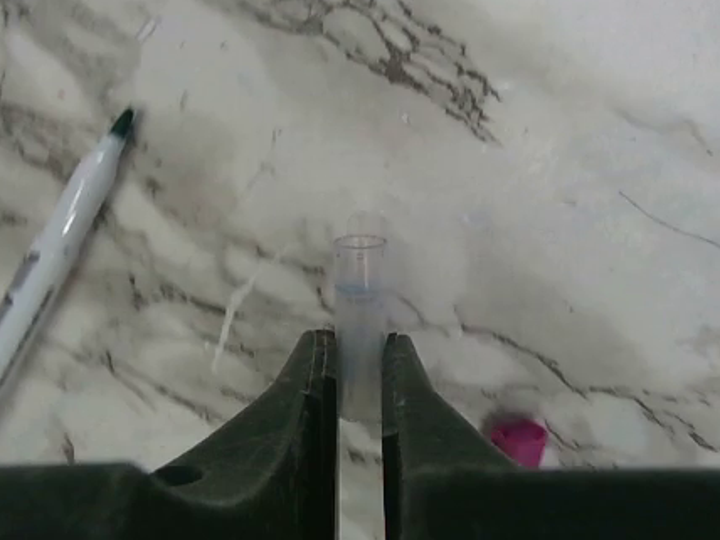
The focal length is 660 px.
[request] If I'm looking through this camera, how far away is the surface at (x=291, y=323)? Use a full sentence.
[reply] From the lens, the surface at (x=291, y=323) is about 16.4 cm away.
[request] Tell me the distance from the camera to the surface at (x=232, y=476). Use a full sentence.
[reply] From where the picture was taken, the surface at (x=232, y=476) is about 7.1 cm away.
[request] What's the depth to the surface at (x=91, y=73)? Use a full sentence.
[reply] From where the picture was taken, the surface at (x=91, y=73) is about 14.7 cm away.
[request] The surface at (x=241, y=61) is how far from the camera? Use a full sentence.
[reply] Along the camera's viewing axis, the surface at (x=241, y=61) is 14.5 cm out.
